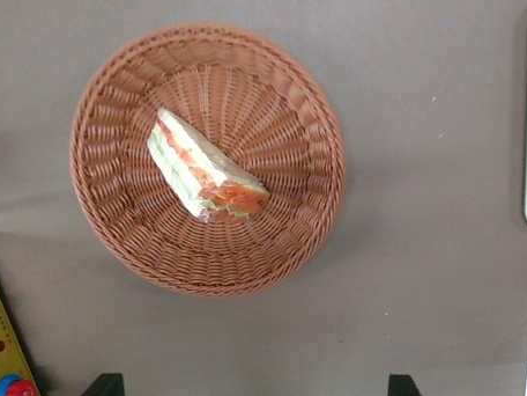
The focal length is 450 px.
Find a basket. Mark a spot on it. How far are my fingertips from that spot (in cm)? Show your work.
Where the fingertips would meet: pixel (259, 381), depth ≈ 16.3 cm
Basket: pixel (111, 225), depth ≈ 50.7 cm
Ahead = object depth − fingertip depth = 50.7 − 16.3 = 34.4 cm
Right of the fingertips ≈ -19.4 cm
Down from the fingertips ≈ -6.6 cm
Straight-line distance = √(ahead² + right² + down²) = √(34.4² + (-19.4)² + (-6.6)²) = 40.0 cm
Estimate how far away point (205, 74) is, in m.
0.49
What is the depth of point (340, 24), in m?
0.48
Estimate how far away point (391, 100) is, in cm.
50.3
